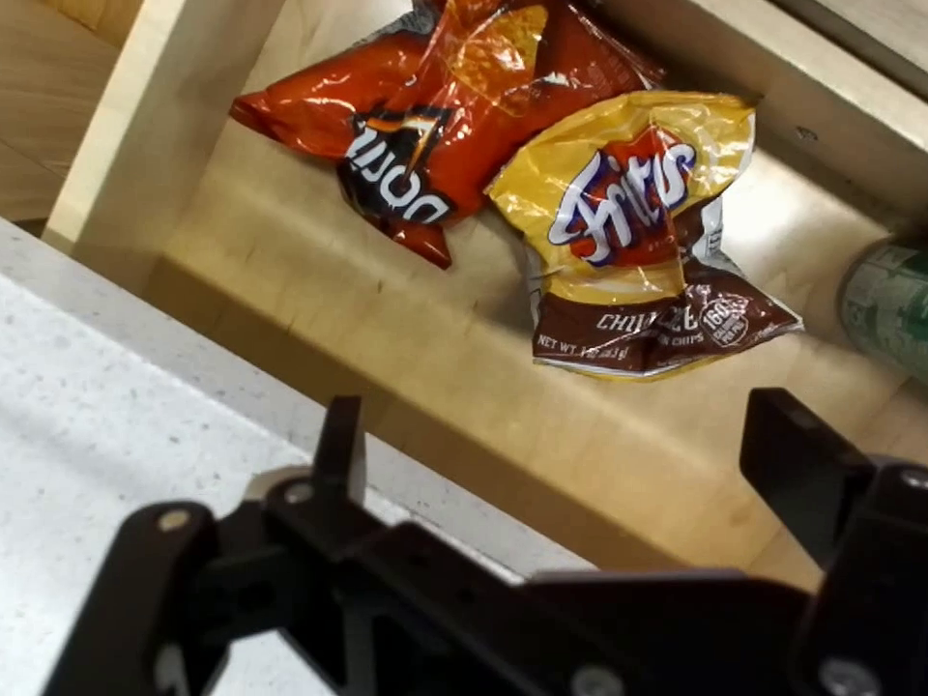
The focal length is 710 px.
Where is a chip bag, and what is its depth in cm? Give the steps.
Location: (650, 307)
Edge pixels: (607, 102), (681, 369)
Apparent size = sqrt((681 - 607)^2 + (369 - 102)^2) = 277 px
Actual size: about 11.2 cm
Distance from the camera = focal length * actual size / apparent size = 710 * 11.2 / 277 = 28.7 cm
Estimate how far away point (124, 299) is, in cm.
22.8
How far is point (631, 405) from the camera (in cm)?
35.2
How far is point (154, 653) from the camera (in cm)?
8.3
